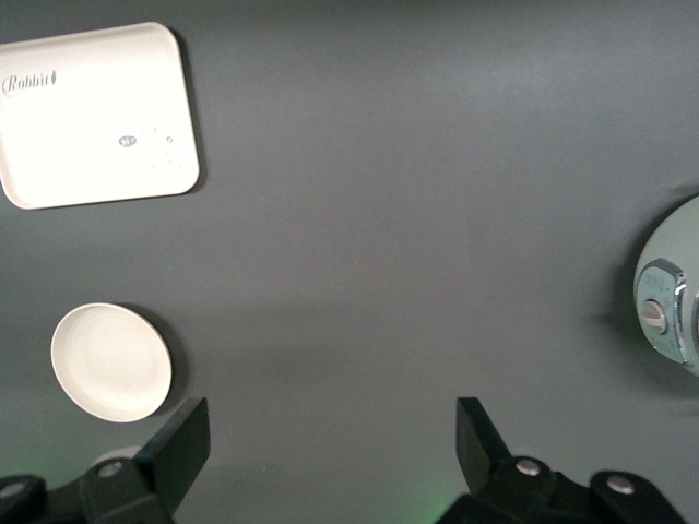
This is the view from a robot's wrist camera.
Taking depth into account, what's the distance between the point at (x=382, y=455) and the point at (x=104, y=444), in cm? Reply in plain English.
47.3 cm or so.

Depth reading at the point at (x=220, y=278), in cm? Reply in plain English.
Somewhere near 62.5 cm.

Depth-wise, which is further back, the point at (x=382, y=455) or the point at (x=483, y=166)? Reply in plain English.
Probably the point at (x=382, y=455).

